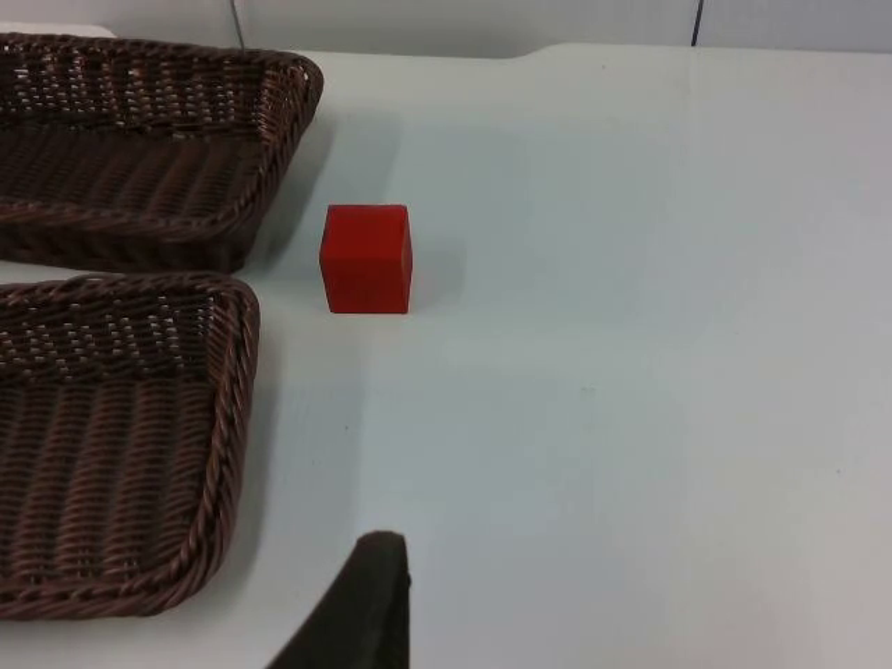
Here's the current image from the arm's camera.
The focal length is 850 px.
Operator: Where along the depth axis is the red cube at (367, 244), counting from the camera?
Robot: Approx. 50.2 cm.
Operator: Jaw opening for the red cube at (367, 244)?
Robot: Approx. 5.6 cm.
